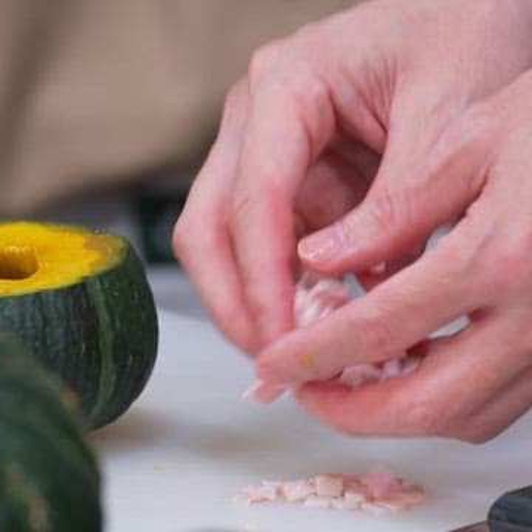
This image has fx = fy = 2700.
Q1. How long would a straight line from the pale pink meat at (340,491) to the spot at pixel (229,316) be (millimetres)? Digits only.
A1. 73

Q2. distance from camera to the spot at pixel (520,346) (millimetres)? Digits only.
A2. 836

Q3. Guess how far the pale pink meat at (340,491) is from the lens. [millimetres] Digits only.
A3. 855

Q4. Estimate how far the spot at pixel (520,346) lies from the spot at pixel (129,268) in the physical scene. [millimetres] Digits only.
A4. 132

Q5. Compute the depth of the spot at pixel (129,268) in camera coordinates. [millimetres] Digits only.
A5. 886

Q6. Please tell me the depth of the spot at pixel (316,130) as seen from the camera. [millimetres] Digits only.
A6. 921

